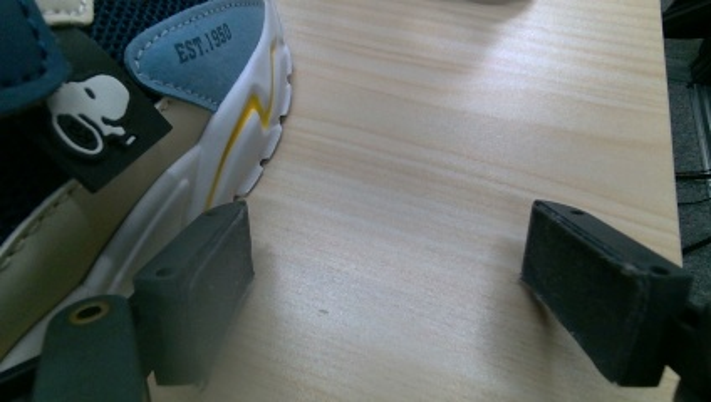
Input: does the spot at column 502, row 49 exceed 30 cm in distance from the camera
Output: No.
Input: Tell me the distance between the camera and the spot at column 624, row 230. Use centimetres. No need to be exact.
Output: 11 cm.
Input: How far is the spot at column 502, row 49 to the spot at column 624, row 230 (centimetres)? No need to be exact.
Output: 8 cm.
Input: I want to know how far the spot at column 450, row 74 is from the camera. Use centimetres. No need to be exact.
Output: 14 cm.
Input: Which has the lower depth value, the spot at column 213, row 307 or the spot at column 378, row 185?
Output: The spot at column 213, row 307.
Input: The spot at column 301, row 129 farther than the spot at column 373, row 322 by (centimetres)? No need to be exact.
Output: 3 cm.
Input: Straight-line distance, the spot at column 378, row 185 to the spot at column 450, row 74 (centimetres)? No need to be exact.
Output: 6 cm.
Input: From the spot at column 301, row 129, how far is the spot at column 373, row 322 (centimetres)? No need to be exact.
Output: 7 cm.
